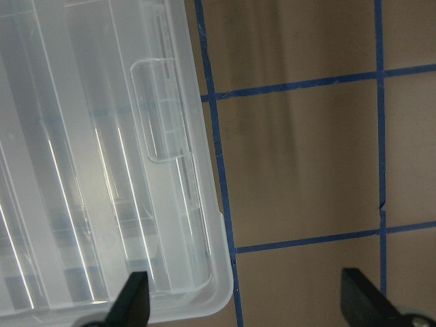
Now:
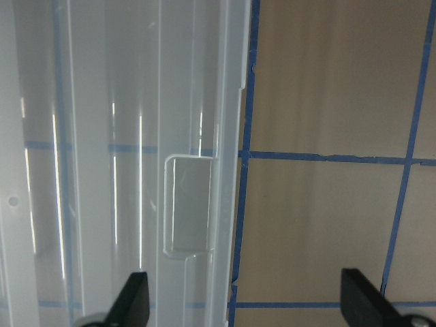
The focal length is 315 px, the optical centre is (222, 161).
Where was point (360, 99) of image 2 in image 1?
out of view
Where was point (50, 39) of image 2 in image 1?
out of view
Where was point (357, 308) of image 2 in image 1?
on the gripper
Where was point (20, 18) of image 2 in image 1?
out of view
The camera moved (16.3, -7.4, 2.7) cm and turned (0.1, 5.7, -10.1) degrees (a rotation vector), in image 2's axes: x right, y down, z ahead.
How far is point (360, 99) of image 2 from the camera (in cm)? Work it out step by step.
In image 1: out of view, so can't triangulate
Estimated depth ≈ 43.0 cm
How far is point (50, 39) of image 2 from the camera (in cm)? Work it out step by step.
In image 1: out of view, so can't triangulate
Estimated depth ≈ 38.1 cm
